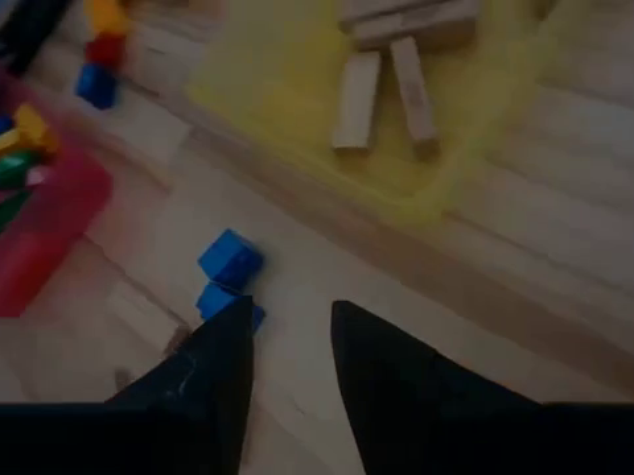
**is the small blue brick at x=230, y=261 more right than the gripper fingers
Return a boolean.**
False

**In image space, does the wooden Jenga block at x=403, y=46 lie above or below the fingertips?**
Above

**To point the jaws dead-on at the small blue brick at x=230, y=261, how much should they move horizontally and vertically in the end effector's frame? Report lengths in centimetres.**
Left: 2.7 centimetres, down: 5.5 centimetres

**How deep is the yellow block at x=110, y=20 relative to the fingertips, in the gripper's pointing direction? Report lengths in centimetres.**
Roughly 40.1 centimetres

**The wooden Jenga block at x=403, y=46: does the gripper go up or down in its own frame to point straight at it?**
Up

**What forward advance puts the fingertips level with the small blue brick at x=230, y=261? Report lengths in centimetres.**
Roughly 15.8 centimetres

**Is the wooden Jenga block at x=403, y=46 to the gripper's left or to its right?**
Right

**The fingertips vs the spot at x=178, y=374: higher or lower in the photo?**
Higher

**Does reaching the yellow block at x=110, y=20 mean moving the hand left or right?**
Left

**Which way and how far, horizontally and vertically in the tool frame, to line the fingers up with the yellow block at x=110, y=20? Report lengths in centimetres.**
Left: 16.4 centimetres, up: 11.4 centimetres

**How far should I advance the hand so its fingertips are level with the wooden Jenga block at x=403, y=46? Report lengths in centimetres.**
Roughly 20.2 centimetres

